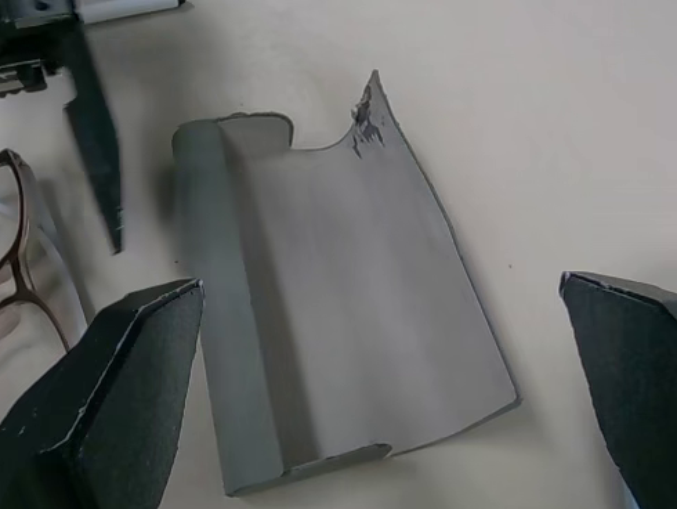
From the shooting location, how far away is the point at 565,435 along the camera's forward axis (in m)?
0.21

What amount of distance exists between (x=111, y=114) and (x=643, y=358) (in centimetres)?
17.2

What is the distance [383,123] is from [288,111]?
0.180ft

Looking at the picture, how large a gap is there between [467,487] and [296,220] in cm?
12.4

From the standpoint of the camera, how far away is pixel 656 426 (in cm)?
7.7

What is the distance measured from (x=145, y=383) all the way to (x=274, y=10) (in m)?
0.28

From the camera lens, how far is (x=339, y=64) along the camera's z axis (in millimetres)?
292

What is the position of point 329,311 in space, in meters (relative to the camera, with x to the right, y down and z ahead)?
(-0.004, 0.023, 0.221)

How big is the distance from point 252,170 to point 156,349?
17.4 cm

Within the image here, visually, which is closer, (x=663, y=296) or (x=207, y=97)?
(x=663, y=296)

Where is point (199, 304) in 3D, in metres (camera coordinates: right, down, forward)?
(-0.026, 0.009, 0.102)

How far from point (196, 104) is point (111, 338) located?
0.20m

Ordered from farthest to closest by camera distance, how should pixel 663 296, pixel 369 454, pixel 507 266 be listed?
1. pixel 507 266
2. pixel 369 454
3. pixel 663 296

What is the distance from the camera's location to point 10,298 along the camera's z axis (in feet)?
0.64

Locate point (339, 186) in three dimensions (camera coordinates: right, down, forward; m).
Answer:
(0.000, -0.031, 0.249)

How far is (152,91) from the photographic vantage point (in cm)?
25.2

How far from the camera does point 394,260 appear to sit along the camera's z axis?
22.8cm

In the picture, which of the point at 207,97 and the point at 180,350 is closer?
the point at 180,350

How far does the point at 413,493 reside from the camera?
0.19m

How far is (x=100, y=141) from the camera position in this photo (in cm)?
18.0

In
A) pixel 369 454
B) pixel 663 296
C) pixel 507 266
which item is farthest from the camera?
pixel 507 266

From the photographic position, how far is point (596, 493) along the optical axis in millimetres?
204
